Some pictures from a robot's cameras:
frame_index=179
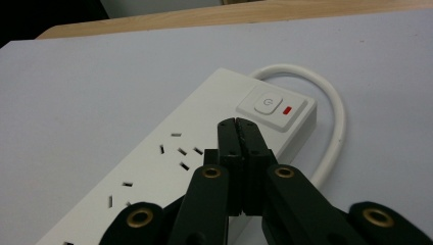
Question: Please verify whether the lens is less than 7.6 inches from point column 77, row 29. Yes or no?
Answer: No.

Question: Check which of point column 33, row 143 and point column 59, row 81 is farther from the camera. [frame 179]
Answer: point column 59, row 81

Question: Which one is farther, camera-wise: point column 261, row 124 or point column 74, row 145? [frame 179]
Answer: point column 74, row 145

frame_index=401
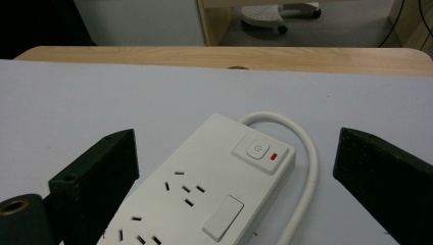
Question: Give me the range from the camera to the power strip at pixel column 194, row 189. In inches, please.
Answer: 6.4

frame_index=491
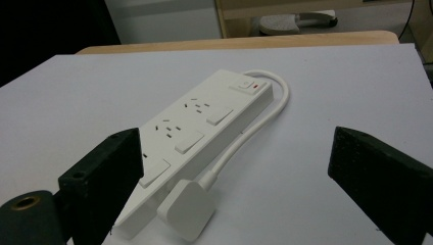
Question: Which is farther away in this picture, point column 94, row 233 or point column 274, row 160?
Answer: point column 274, row 160

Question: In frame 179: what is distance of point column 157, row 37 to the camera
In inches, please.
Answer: 12.0

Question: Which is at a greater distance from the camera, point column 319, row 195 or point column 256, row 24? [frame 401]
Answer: point column 256, row 24

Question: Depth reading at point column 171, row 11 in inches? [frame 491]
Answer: 55.7

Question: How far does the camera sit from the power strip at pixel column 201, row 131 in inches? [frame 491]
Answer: 8.8

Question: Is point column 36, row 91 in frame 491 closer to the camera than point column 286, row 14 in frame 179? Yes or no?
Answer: No.

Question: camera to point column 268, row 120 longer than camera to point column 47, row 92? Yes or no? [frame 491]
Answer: No.

